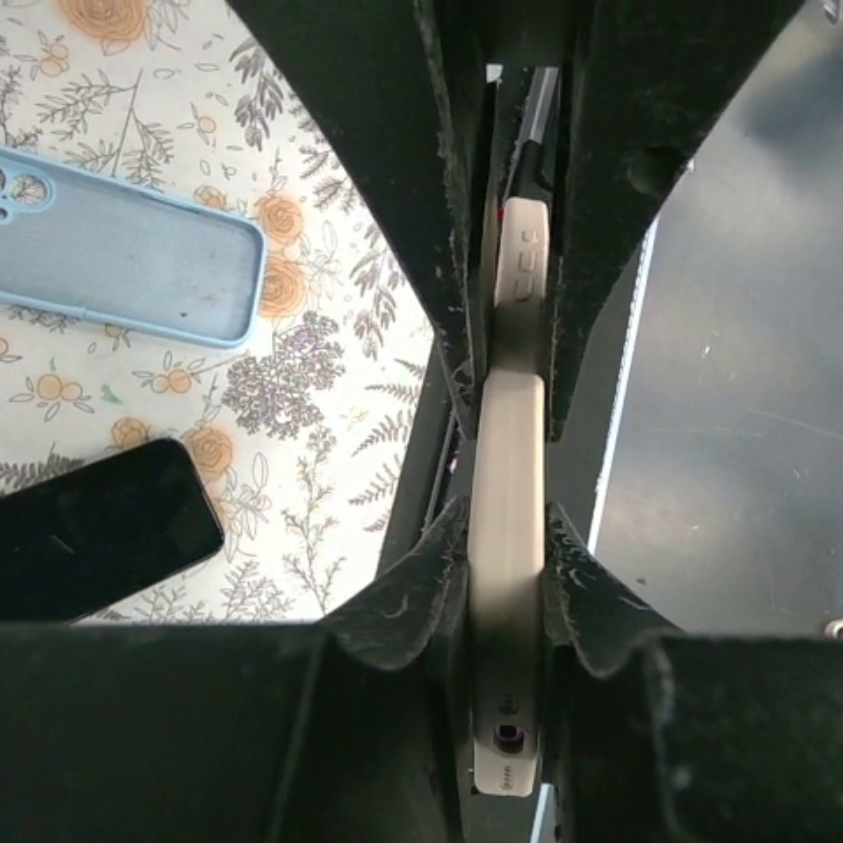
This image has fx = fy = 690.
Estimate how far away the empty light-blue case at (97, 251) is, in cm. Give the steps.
Real size ≈ 7.7 cm
Edges: (84, 318), (113, 179)
Size in the image = sqrt((113 - 84)^2 + (318 - 179)^2) = 142 px
Distance from the camera = focal length * real size / size in the image = 690 * 7.7 / 142 = 37.4 cm
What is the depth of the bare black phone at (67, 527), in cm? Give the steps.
Real size ≈ 7.1 cm
Edges: (50, 480), (98, 610)
Size in the image = sqrt((98 - 50)^2 + (610 - 480)^2) = 139 px
Distance from the camera = focal length * real size / size in the image = 690 * 7.1 / 139 = 35.2 cm
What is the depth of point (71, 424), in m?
0.352
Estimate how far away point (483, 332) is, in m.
0.131
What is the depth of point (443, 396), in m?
0.461
